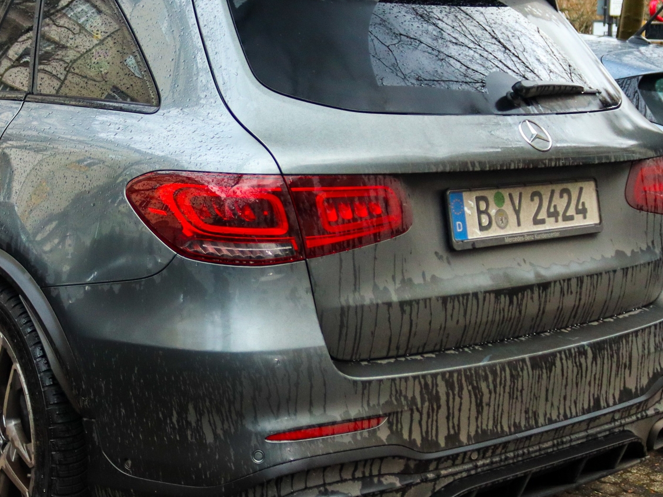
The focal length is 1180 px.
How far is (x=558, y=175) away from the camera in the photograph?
302 centimetres

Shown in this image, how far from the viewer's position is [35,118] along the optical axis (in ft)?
10.1

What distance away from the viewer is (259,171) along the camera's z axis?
250 cm

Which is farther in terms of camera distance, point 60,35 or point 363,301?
point 60,35

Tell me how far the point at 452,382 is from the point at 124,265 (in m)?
0.78

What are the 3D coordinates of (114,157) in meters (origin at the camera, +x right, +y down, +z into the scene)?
(-0.50, -0.21, 2.72)

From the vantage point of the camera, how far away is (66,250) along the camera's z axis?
273 cm

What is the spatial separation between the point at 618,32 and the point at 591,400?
1758 cm

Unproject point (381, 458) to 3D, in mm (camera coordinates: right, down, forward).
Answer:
(108, 456, 2557)

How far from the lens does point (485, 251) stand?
9.26 feet

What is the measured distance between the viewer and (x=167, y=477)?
2.57 m

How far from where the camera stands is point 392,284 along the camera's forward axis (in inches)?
103

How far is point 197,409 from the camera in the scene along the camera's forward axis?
249cm

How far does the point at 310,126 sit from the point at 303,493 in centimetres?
80

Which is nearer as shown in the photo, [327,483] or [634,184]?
[327,483]

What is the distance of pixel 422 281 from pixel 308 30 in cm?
66

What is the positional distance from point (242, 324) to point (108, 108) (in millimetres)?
760

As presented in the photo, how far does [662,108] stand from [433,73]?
109 inches

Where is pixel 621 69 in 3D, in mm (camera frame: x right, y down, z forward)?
(1331, -827, 5647)

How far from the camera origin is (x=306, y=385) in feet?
8.11
